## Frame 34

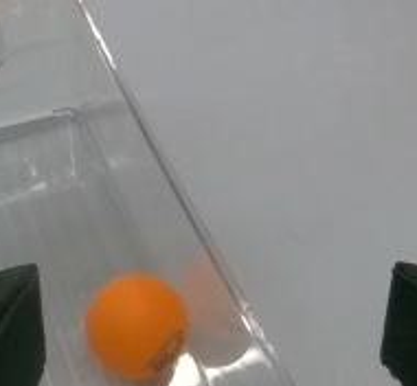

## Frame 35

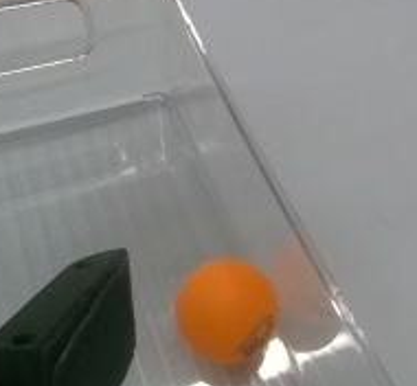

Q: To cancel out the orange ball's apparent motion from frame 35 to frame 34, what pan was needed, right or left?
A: Left
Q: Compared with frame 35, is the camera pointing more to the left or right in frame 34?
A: Right
